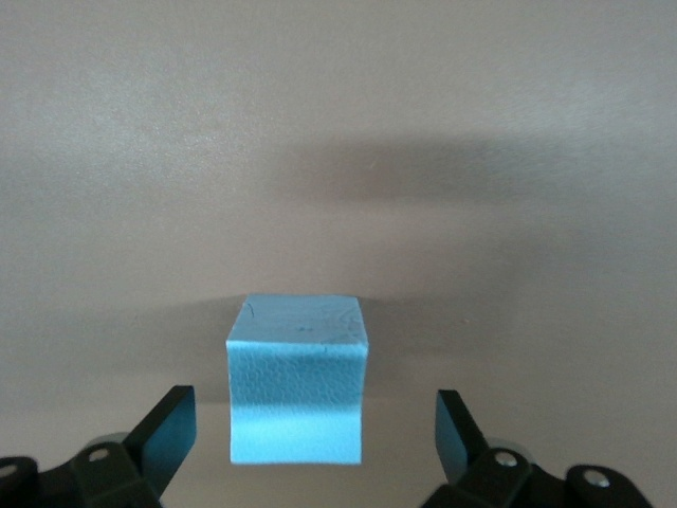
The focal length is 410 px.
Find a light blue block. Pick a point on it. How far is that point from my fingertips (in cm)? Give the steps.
Where the fingertips would meet: at (316, 413), depth ≈ 16.4 cm
Light blue block: at (297, 393), depth ≈ 17.1 cm
Forward = object depth − fingertip depth = 17.1 − 16.4 = 0.7 cm
Right of the fingertips ≈ -0.8 cm
Down from the fingertips ≈ -0.6 cm
Straight-line distance = √(forward² + right² + down²) = √(0.7² + (-0.8)² + (-0.6)²) = 1.2 cm
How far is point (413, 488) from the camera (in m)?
0.260
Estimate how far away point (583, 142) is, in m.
0.215
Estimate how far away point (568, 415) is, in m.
0.254
